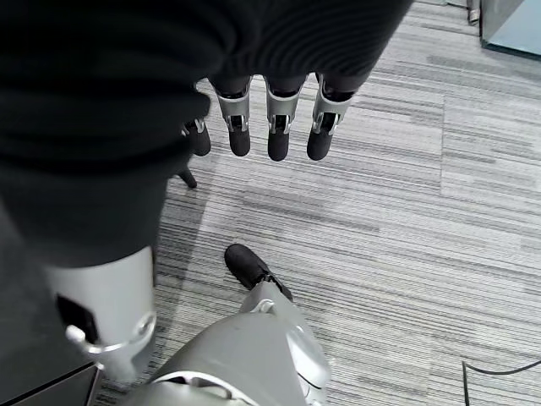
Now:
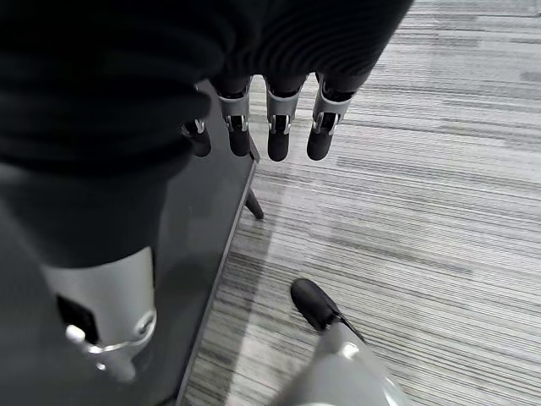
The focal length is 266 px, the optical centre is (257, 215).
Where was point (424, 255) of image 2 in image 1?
[342, 216]
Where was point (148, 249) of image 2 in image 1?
on the gripper
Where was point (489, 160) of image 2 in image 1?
[396, 133]
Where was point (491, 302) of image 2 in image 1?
[393, 253]
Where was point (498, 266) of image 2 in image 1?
[399, 224]
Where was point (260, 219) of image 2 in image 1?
[193, 188]
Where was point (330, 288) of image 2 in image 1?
[261, 251]
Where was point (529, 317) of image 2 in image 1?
[421, 264]
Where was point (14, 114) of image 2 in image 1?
on the gripper
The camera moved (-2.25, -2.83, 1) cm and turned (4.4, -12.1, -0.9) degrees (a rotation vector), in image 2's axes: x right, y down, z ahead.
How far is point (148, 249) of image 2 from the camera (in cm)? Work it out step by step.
Match in image 1: it moves with the camera, so can't triangulate
Depth ≈ 8.4 cm
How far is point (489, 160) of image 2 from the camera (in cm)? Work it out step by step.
Match in image 1: (396, 133)
Lens distortion: small
With the camera's turn undone = (396, 133) rotated by (-4.4, 12.1, 0.9) degrees = (475, 147)
Parallax in x = 475 - 489 = -14 px
Pixels from centre = 475 - 257 = 218 px
Depth = (focal length · move right - pixels from centre · move ahead) / parallax = (266 · (-2.25) - 218 · 1) / (-14) = (-598.5 - 218) / (-14) = -816.5 / (-14) = 58.3 cm
